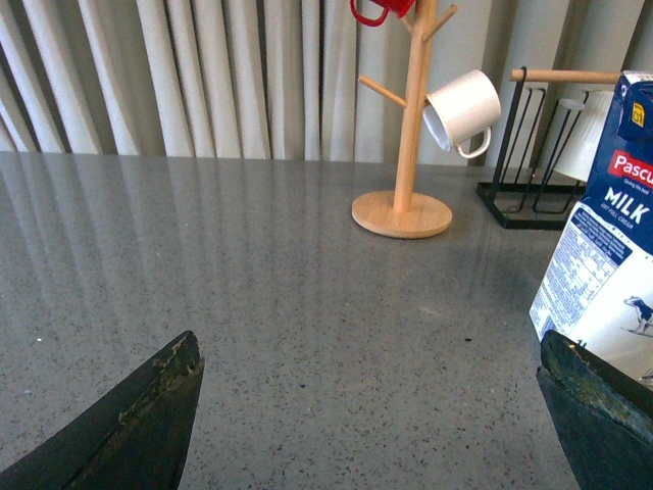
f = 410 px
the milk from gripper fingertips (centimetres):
23.2
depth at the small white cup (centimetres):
43.6
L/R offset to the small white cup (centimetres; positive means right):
13.7
